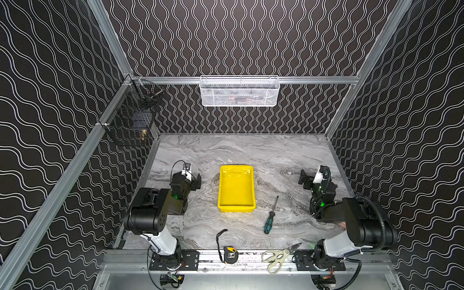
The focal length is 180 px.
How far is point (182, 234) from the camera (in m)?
0.83
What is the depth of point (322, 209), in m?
0.69
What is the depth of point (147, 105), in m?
0.94
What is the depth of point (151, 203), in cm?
54.8
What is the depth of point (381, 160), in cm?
80.8
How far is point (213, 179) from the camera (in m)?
1.01
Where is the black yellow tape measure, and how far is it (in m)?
(231, 254), 0.747 m
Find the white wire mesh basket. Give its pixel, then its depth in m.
(237, 87), 0.606 m
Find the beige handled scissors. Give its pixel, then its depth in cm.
(275, 258), 76.0 cm
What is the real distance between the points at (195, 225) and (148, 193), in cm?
38.0
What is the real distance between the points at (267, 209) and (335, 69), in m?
0.80
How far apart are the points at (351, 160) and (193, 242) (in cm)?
95.3
